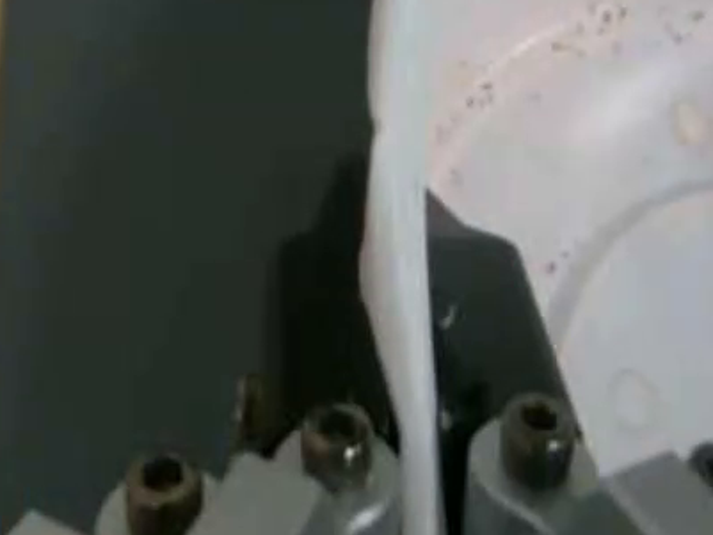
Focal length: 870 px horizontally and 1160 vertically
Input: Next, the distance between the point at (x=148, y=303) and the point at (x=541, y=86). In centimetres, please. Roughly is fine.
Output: My estimate is 10 cm.
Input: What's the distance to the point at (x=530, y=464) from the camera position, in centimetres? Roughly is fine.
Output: 10 cm, roughly.
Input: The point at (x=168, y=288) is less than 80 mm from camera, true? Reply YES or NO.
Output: NO
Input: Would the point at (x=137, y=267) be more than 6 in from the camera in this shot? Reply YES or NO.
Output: YES
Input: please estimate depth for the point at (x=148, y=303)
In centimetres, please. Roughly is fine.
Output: The point at (x=148, y=303) sits about 19 cm away.
